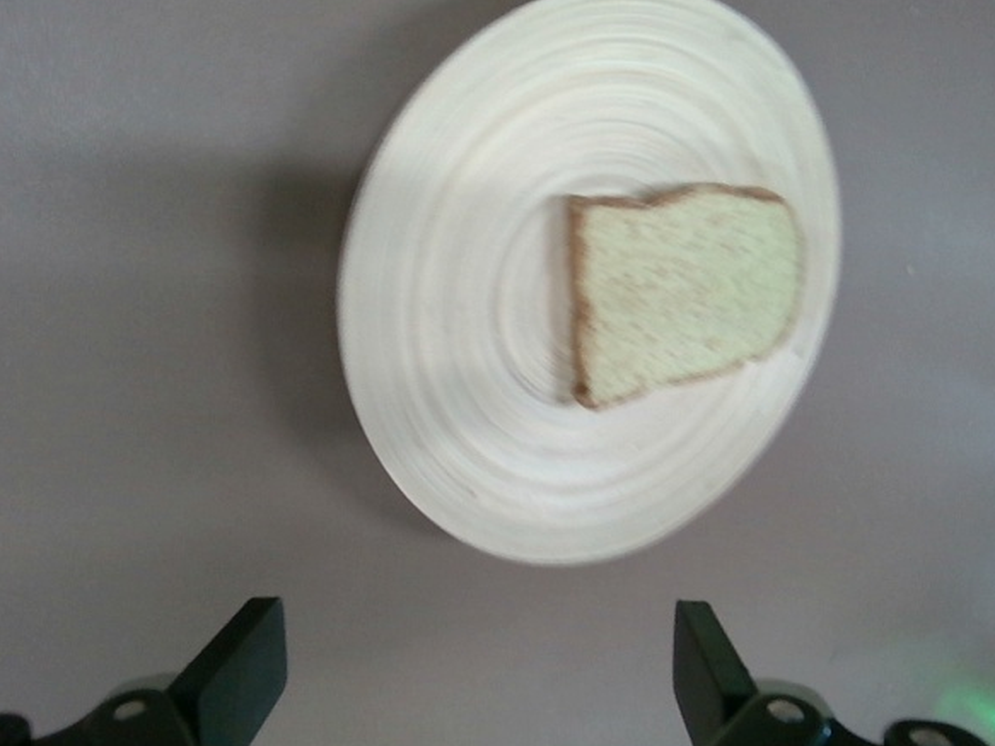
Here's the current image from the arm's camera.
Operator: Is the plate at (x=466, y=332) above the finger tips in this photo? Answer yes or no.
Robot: yes
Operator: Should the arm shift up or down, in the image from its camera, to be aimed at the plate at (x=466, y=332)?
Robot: up
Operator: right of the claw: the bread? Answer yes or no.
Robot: yes
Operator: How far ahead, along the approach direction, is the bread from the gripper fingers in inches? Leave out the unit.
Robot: 8.9
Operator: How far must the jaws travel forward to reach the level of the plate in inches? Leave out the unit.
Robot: 7.4
